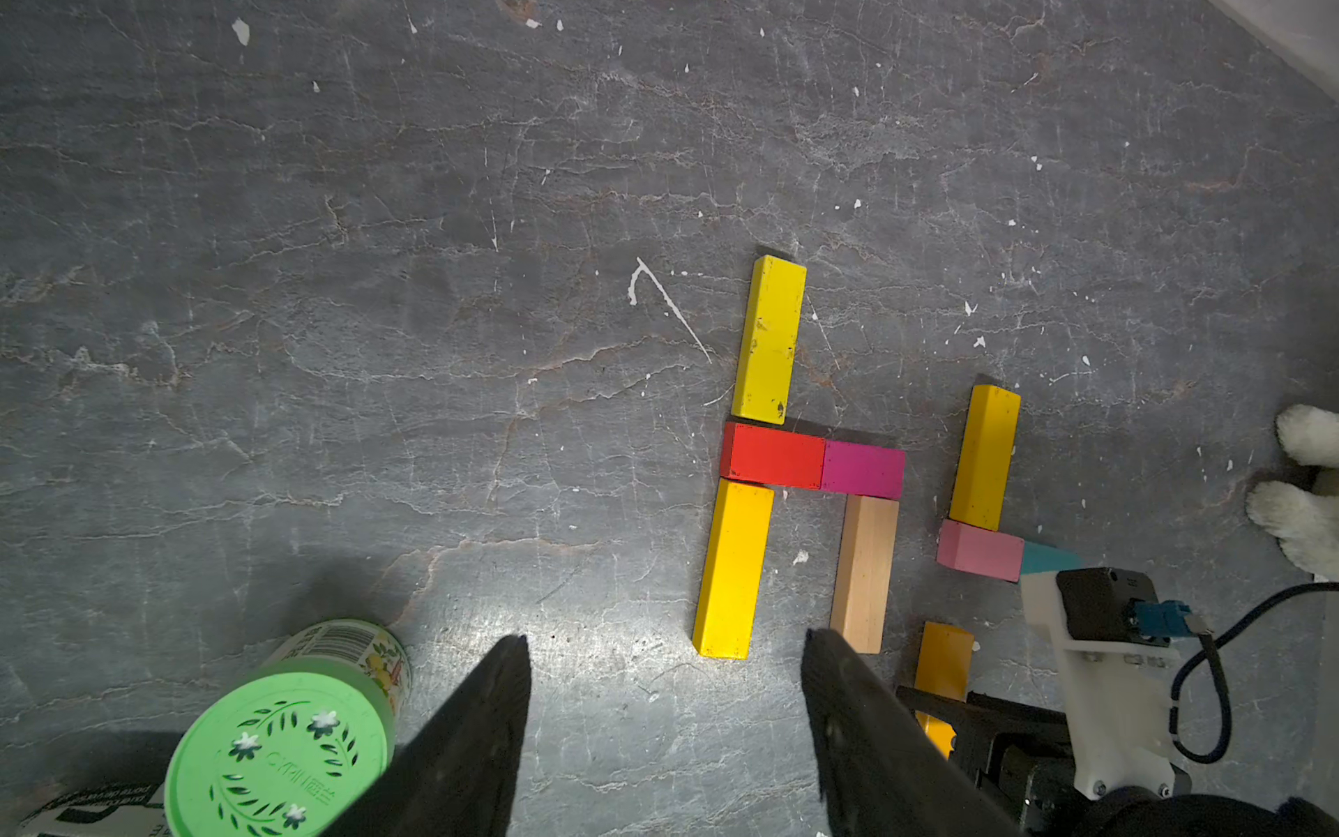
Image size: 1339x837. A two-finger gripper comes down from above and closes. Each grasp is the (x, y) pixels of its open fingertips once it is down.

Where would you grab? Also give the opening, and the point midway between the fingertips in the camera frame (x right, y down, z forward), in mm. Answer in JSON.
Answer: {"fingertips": [[725, 332], [800, 352]], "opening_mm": 51, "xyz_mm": [57, -33, 280]}

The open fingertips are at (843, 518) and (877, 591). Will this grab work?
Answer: No

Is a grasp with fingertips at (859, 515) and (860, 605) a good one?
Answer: No

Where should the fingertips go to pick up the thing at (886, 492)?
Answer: [[691, 530], [773, 540]]

